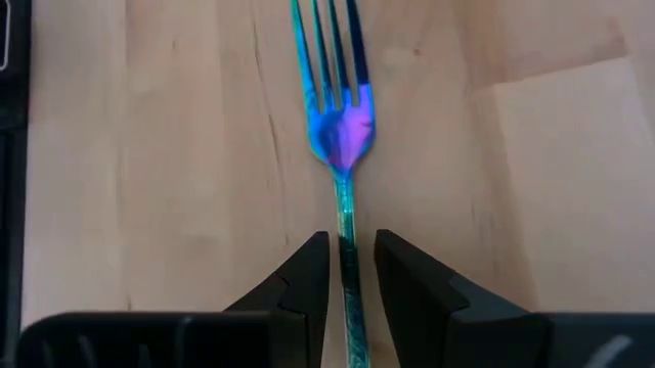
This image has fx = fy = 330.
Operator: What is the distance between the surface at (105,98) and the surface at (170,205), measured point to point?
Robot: The surface at (170,205) lies at a distance from the surface at (105,98) of about 57 millimetres.
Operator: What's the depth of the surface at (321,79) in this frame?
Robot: The surface at (321,79) is at a depth of 113 millimetres.
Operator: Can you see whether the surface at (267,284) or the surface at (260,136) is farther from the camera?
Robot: As for the surface at (267,284) and the surface at (260,136), the farther away is the surface at (260,136).
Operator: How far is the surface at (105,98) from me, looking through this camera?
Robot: From where the picture was taken, the surface at (105,98) is about 136 millimetres away.
